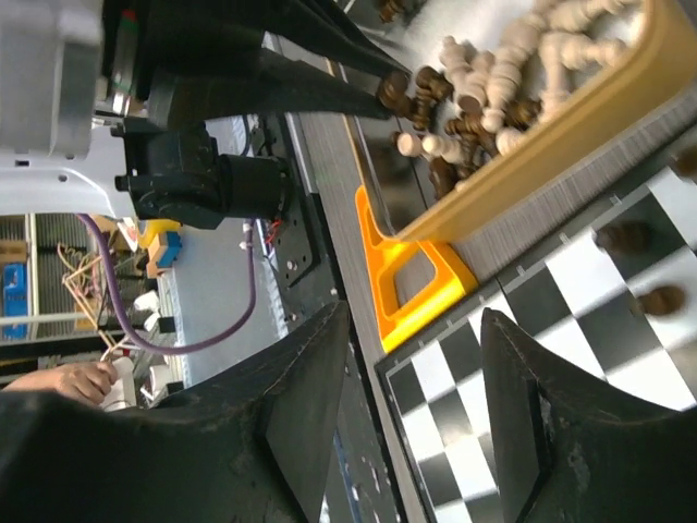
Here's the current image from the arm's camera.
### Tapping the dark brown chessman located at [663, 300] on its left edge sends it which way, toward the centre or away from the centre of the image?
Away from the centre.

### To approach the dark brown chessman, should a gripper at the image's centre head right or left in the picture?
Right.

